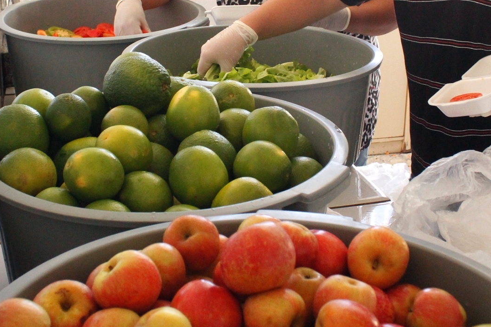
* **farther item, the red apple at (257, 258) vs the green citrus fruit at (137, 83):** The green citrus fruit.
* **the white plastic bowl at (471, 105) depth value:** 1.41 m.
* **the red apple at (257, 258)–the white plastic bowl at (471, 105) distance:** 0.56 m.
* **point (126, 178) camera depth:** 1.20 m.
